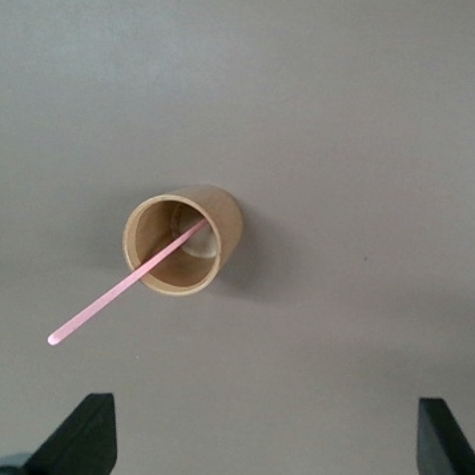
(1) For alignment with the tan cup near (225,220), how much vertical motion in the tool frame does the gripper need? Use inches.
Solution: 1.1 inches up
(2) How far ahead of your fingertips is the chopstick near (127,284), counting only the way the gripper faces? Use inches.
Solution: 9.5 inches
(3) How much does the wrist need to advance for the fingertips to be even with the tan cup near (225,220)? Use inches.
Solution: 11.6 inches
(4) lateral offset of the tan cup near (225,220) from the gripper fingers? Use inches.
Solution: 2.2 inches to the left
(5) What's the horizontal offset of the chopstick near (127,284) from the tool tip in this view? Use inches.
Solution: 5.0 inches to the left
